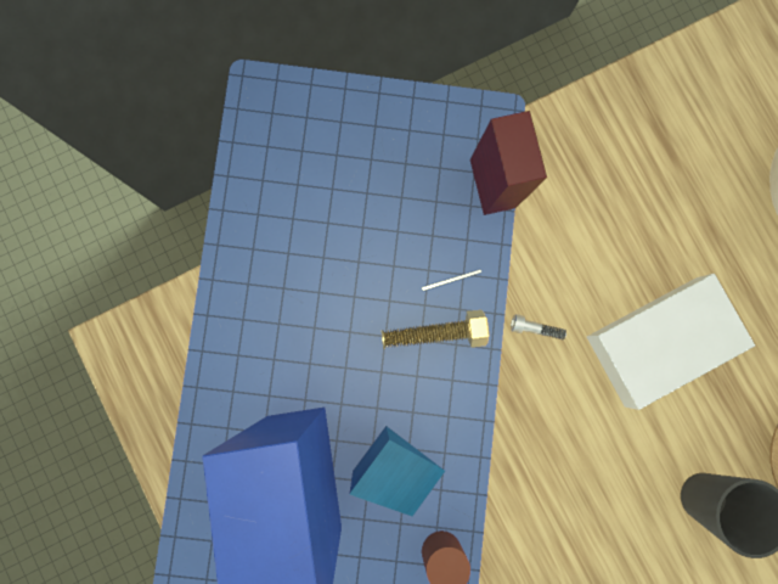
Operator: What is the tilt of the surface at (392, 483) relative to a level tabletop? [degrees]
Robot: 54 deg
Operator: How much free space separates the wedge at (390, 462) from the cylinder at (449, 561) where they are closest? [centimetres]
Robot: 2.4cm
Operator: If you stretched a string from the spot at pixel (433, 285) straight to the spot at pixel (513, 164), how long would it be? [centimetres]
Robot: 15.5cm
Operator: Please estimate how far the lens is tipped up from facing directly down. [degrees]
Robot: 6 deg
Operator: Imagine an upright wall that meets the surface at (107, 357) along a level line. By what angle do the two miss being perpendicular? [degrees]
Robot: 0 deg
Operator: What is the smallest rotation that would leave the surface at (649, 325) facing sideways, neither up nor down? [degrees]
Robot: 90 deg
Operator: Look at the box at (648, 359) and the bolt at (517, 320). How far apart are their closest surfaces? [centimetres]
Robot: 2.5cm
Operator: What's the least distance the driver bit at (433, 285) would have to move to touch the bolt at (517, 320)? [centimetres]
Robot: 5.4cm
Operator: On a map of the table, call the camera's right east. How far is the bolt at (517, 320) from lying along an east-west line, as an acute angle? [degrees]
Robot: 13 deg
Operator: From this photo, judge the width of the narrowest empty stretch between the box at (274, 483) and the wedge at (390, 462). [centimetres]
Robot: 1.8cm
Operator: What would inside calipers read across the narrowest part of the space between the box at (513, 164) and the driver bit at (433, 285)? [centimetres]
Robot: 5.6cm
